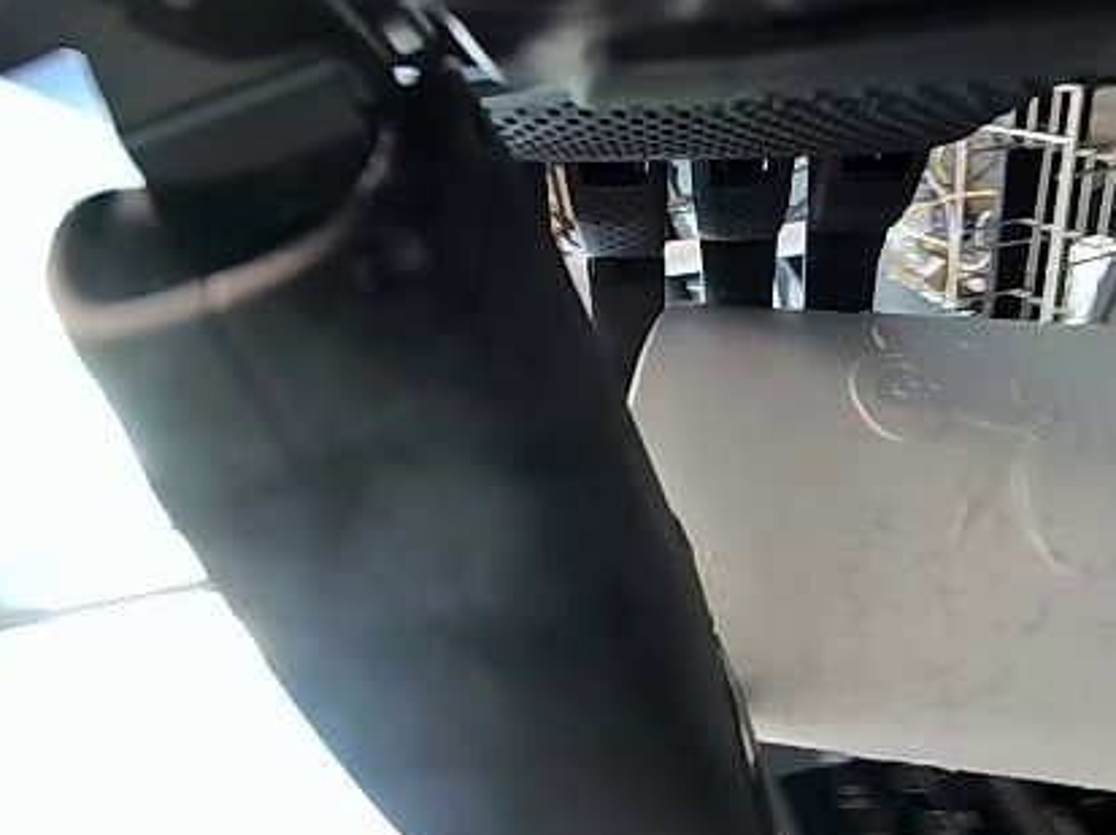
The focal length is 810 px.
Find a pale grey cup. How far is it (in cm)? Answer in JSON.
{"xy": [1071, 558], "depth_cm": 8.9}
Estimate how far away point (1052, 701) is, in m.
0.091
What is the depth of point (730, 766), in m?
0.071
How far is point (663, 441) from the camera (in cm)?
10.9
